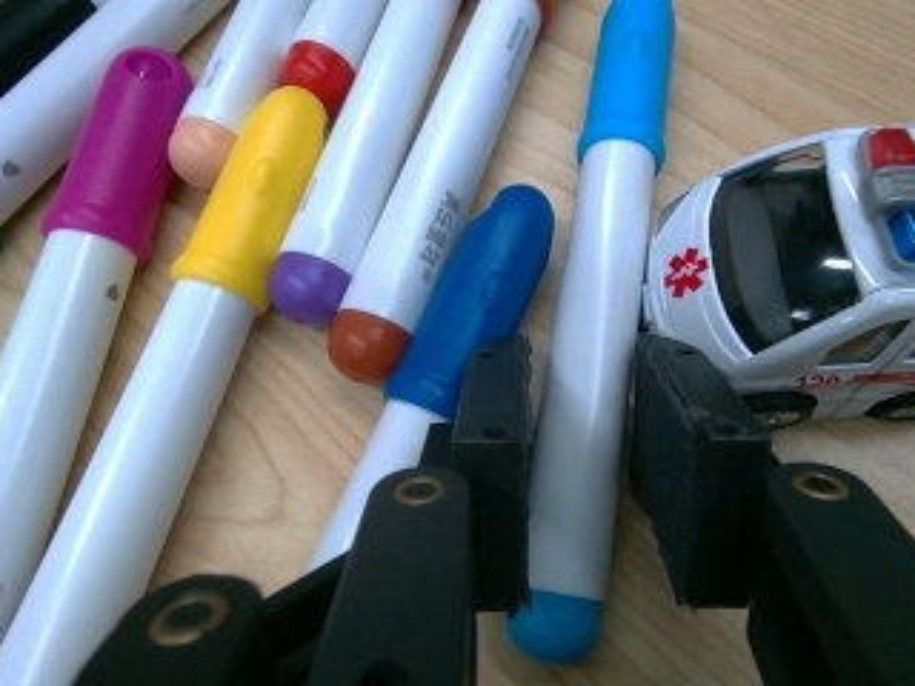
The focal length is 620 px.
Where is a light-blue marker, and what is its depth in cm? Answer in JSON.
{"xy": [573, 487], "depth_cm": 8.2}
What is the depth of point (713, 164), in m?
0.135
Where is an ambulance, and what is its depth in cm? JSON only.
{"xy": [884, 264], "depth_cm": 8.5}
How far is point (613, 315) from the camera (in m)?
0.091
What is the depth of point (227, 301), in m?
0.110
